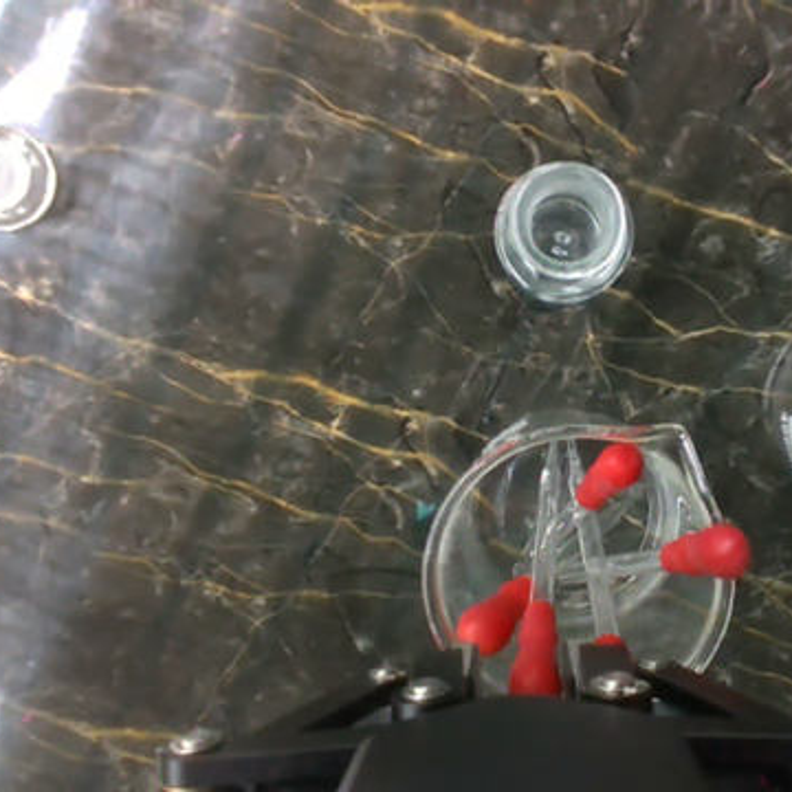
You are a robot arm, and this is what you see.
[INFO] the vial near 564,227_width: 1.7in
